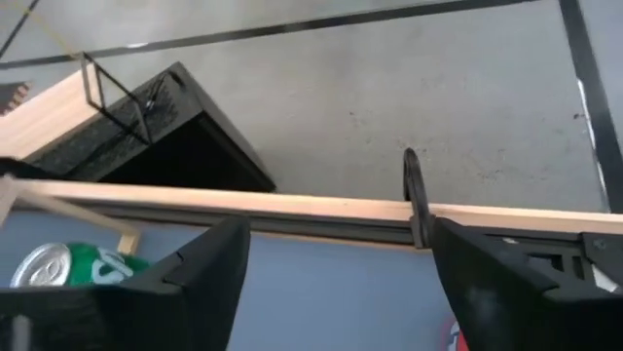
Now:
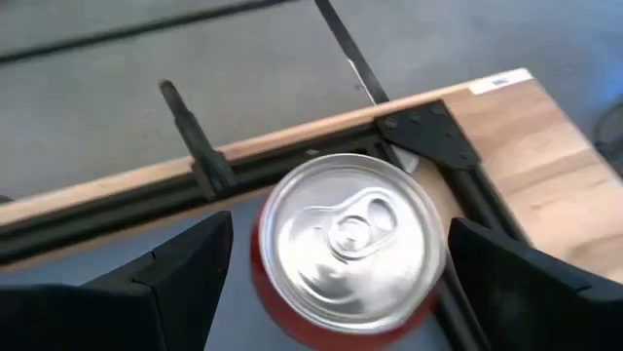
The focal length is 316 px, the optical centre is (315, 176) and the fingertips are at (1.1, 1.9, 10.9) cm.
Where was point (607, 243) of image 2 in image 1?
out of view
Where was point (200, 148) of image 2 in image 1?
[420, 202]
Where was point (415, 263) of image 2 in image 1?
out of view
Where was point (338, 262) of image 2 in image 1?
out of view
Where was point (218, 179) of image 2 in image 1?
[427, 236]
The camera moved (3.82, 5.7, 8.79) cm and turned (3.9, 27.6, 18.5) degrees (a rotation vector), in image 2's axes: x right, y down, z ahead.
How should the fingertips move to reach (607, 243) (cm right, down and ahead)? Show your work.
Same point in image 1: out of view, so can't triangulate
Depth ≈ 18.4 cm
Right of the camera ≈ 17.3 cm
Down from the camera ≈ 3.9 cm
Offset = (right, down, depth) - fingertips = (17.3, 3.9, 18.4) - (1.1, 1.9, 10.9) = (16.2, 2.0, 7.5) cm
Would the fingertips close on that exact spot? no
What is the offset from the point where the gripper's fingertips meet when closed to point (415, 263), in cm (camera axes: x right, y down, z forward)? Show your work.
Same point in image 1: out of view, so can't triangulate
Depth ≈ 9.9 cm
Right of the camera = (x - centre x) · depth / focal length = (415 - 315) · 9.9 / 316 = 3.1 cm
Down from the camera = (y - centre y) · depth / focal length = (263 - 176) · 9.9 / 316 = 2.7 cm
Offset = (right, down, depth) - fingertips = (3.1, 2.7, 9.9) - (1.1, 1.9, 10.9) = (2.0, 0.8, -1.0) cm
Would the fingertips close on that exact spot? maybe
